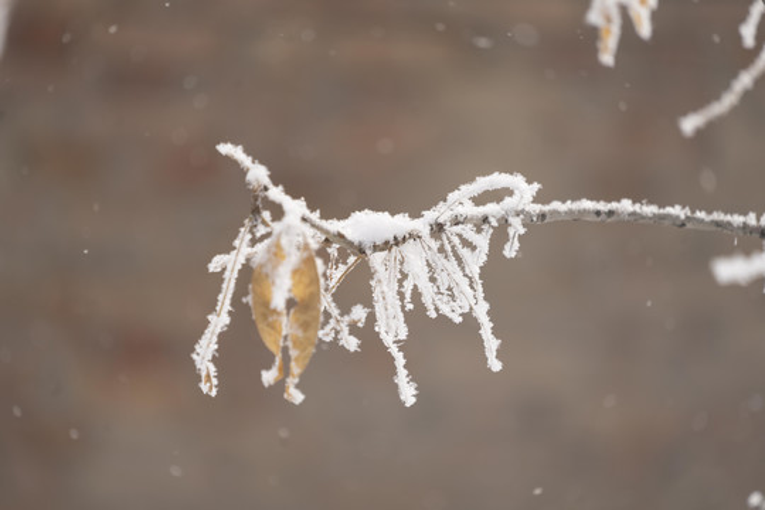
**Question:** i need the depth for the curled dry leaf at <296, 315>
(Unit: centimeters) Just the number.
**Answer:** 24.1

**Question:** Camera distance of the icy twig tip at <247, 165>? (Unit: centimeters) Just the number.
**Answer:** 24.8

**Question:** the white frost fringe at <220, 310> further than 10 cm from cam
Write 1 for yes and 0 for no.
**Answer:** 1

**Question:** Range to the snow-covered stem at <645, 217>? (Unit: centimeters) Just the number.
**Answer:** 27.2

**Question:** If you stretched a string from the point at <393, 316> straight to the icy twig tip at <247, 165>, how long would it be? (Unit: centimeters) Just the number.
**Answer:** 5.5

